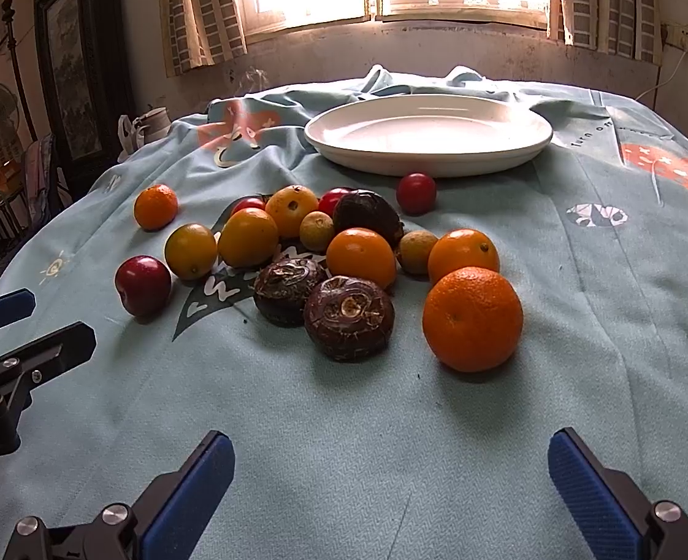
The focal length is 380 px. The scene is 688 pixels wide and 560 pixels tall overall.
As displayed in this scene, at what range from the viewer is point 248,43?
1.166 meters

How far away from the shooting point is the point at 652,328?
0.145 metres

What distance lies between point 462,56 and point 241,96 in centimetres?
73.9

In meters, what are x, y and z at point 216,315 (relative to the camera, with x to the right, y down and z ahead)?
(-0.077, 0.019, 0.217)

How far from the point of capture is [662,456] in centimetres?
9.2

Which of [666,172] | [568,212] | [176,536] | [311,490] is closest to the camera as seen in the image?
[176,536]

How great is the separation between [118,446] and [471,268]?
19.3 cm

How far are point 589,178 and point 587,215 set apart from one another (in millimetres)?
66

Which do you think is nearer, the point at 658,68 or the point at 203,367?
the point at 203,367

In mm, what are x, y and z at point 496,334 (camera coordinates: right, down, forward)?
(60, 21, 139)

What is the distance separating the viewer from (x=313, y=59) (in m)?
1.152

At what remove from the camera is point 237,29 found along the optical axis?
1.065 m

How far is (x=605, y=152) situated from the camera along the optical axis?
1.063ft

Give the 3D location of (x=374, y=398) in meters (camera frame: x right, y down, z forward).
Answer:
(0.012, 0.051, 0.155)

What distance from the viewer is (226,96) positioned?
4.344 feet

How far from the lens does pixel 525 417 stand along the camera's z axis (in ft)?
0.424

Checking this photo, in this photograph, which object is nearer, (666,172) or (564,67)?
(666,172)

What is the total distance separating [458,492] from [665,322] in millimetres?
146

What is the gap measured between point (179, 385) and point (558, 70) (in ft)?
4.102

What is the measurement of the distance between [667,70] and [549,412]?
50.29 inches

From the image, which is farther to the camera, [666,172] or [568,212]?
[666,172]

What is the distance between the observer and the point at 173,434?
15.6 centimetres

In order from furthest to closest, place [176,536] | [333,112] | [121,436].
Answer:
1. [333,112]
2. [121,436]
3. [176,536]
